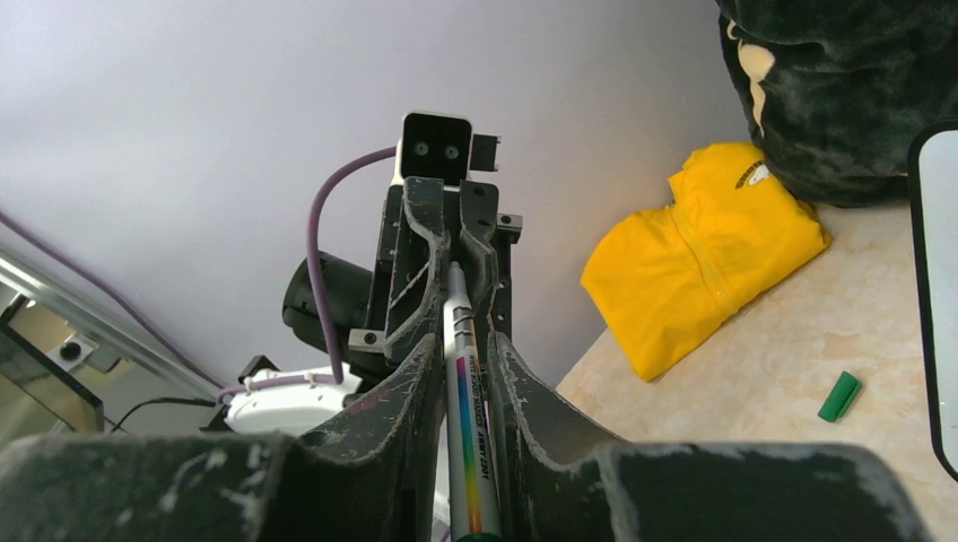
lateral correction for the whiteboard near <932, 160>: Right.
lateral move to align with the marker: Right by 0.3 cm.
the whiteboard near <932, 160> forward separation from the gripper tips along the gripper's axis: 11.5 cm.
